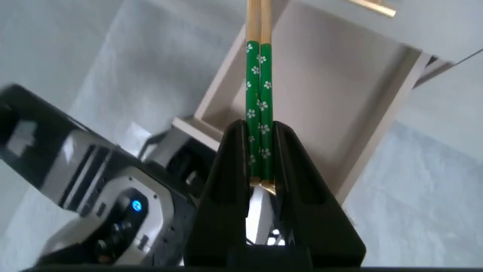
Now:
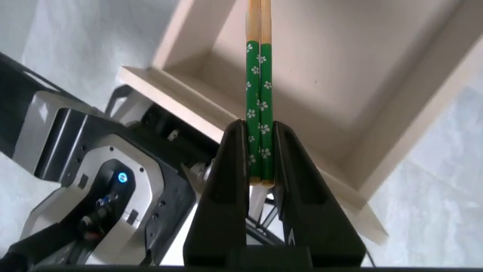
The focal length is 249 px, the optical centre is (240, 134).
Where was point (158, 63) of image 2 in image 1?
[199, 114]
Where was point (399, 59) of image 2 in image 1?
[361, 113]
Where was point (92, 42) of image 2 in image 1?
[126, 103]
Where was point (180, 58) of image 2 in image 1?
[211, 113]
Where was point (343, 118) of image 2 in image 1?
[326, 154]
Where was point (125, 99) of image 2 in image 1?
[156, 146]
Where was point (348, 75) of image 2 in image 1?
[327, 124]
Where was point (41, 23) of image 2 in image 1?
[86, 89]
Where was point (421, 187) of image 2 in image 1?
[405, 220]
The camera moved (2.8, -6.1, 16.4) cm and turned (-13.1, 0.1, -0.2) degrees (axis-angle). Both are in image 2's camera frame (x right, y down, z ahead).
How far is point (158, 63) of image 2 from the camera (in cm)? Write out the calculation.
Match in image 1: (199, 114)
Lens distortion: small
With the camera's turn undone = (199, 114) rotated by (13.1, -0.1, 0.2) degrees = (197, 54)
Parallax in x = 197 - 158 = 39 px
Pixels from centre = 197 - 240 = -43 px
Depth = (focal length * move right - pixels from centre * move ahead) / parallax = (249 * 2.8 - (-43) * 16.4) / 39 = (697.2 - (-705.2)) / 39 = 1402.4 / 39 = 36.0 cm
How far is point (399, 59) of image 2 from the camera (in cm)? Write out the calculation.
Match in image 1: (361, 113)
Lens distortion: small
With the camera's turn undone = (361, 113) rotated by (13.1, -0.1, 0.2) degrees = (366, 54)
Parallax in x = 366 - 399 = -33 px
Pixels from centre = 366 - 240 = 126 px
Depth = (focal length * move right - pixels from centre * move ahead) / parallax = (249 * 2.8 - 126 * 16.4) / (-33) = (697.2 - 2066.4) / (-33) = -1369.2 / (-33) = 41.5 cm
